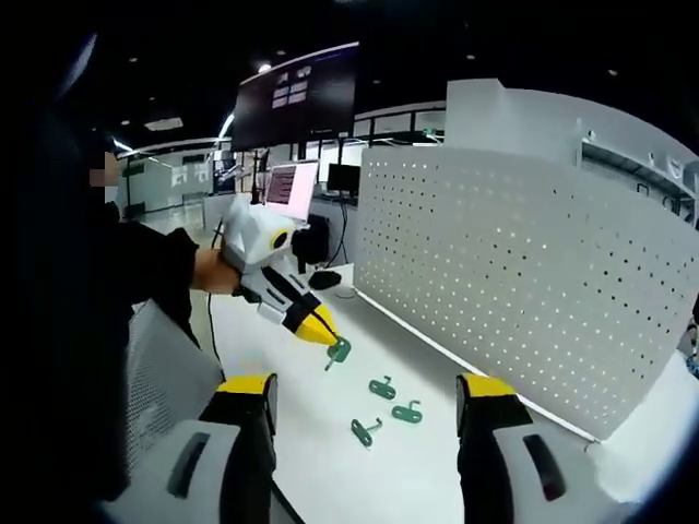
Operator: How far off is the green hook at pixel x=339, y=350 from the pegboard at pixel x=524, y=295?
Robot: ~273 millimeters
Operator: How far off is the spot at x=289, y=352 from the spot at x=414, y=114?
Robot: ~4251 millimeters
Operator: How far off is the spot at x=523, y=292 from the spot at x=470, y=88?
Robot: ~3066 millimeters
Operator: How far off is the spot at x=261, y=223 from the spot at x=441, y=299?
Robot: ~329 millimeters
